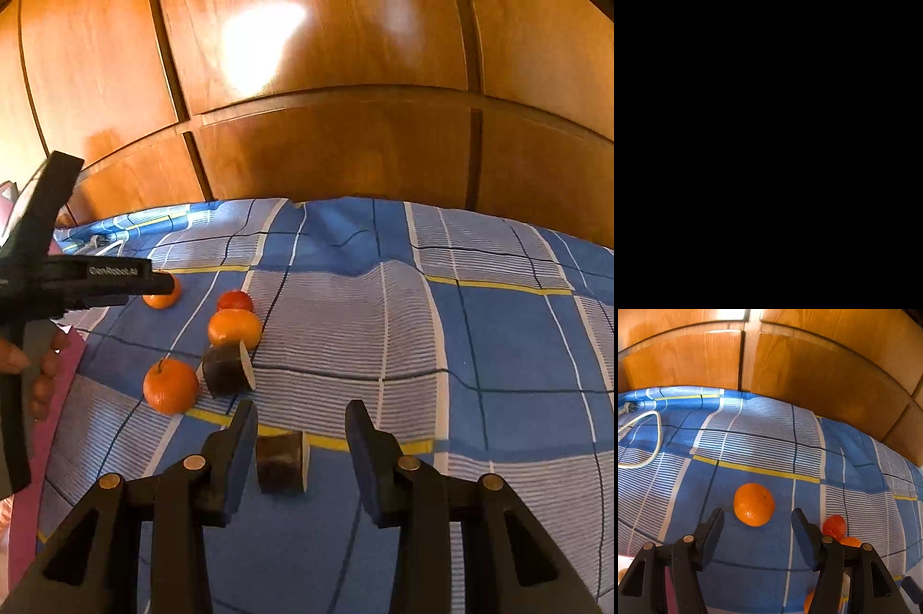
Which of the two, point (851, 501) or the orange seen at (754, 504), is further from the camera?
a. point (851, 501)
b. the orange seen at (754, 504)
a. point (851, 501)
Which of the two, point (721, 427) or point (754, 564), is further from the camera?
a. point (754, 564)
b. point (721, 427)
b. point (721, 427)
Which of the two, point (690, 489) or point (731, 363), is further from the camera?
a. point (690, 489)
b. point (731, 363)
b. point (731, 363)
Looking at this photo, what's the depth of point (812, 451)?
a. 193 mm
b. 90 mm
a. 193 mm
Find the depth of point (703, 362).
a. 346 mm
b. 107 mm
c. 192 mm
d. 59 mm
c. 192 mm
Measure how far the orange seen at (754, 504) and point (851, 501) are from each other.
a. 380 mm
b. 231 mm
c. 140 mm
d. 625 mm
c. 140 mm
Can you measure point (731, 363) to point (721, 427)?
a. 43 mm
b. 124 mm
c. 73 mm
b. 124 mm
